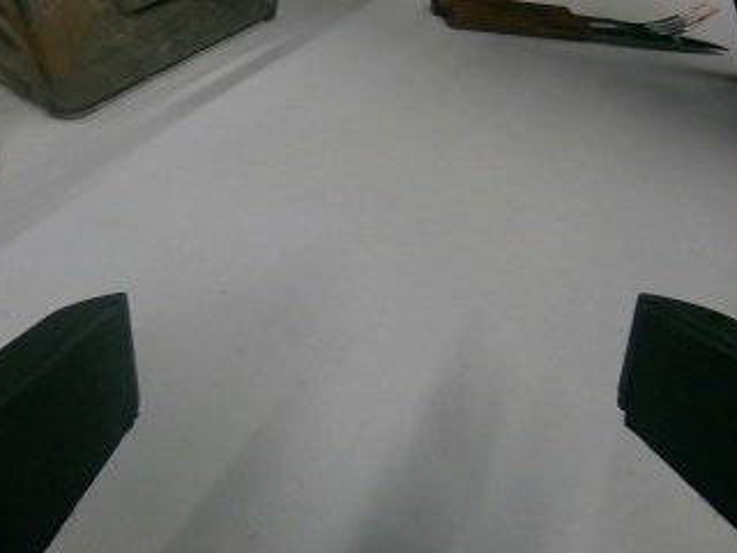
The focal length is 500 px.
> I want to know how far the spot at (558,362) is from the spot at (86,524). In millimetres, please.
Just about 141 mm.
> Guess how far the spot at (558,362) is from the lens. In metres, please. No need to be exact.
I'd say 0.17 m.
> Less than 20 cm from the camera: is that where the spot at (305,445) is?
Yes.
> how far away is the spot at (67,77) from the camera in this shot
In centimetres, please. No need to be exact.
18 cm, roughly.
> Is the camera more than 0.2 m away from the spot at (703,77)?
Yes.
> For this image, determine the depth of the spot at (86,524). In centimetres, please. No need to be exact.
The spot at (86,524) sits about 11 cm away.
